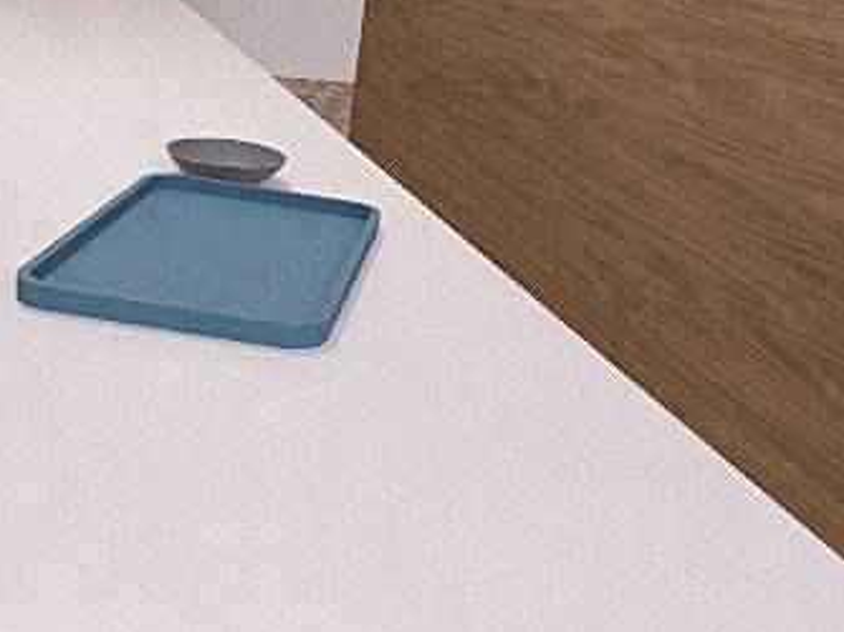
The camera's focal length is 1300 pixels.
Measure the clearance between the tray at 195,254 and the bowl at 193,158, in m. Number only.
0.009
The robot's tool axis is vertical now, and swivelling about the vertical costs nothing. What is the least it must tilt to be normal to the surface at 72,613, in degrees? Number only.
0
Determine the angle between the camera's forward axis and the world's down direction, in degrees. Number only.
71
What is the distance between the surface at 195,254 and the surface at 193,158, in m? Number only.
0.224
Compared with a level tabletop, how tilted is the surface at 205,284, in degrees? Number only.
0
